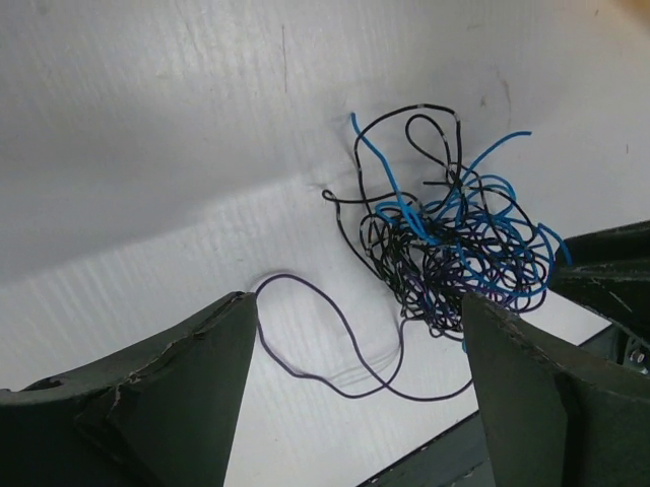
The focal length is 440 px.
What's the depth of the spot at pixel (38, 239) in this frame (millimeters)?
~167 millimeters
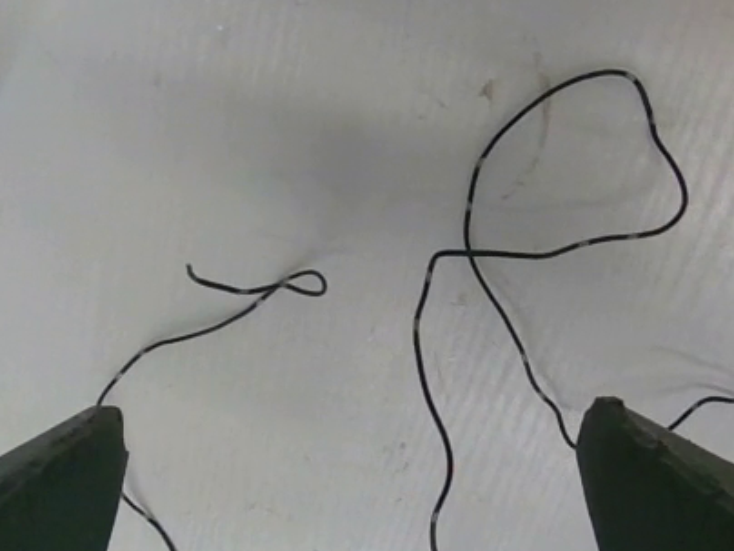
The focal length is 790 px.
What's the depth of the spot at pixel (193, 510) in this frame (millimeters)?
~275 millimeters
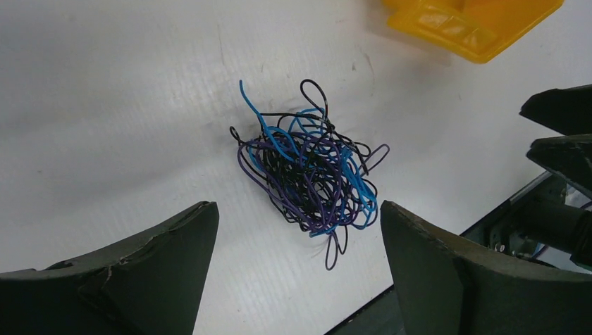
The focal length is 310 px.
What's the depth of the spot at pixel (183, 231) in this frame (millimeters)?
~106 millimeters
